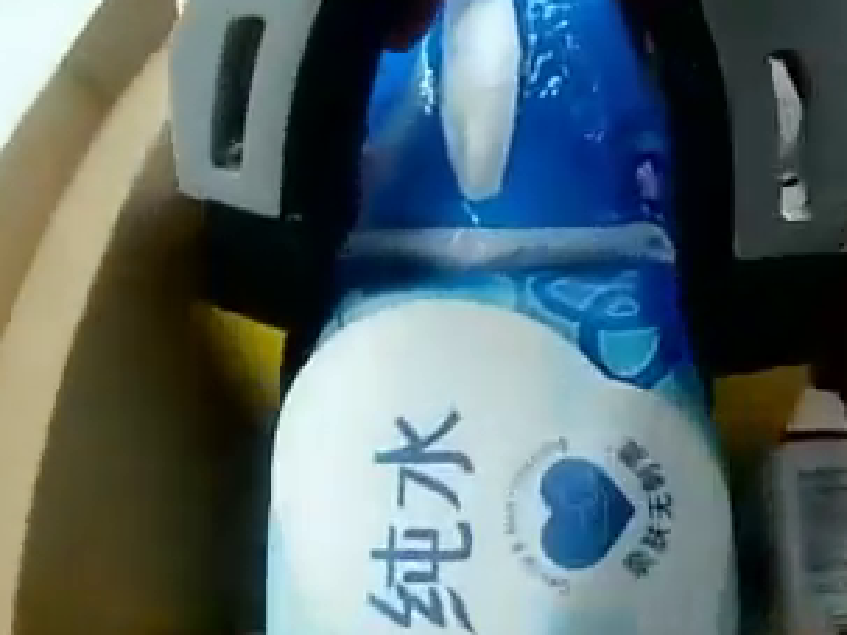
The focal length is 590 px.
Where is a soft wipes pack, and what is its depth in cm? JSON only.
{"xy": [504, 591], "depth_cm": 8.2}
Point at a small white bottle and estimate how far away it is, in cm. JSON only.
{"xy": [828, 594], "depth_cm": 10.2}
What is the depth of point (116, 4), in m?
0.18
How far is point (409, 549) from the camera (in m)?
0.09
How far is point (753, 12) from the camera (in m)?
0.06
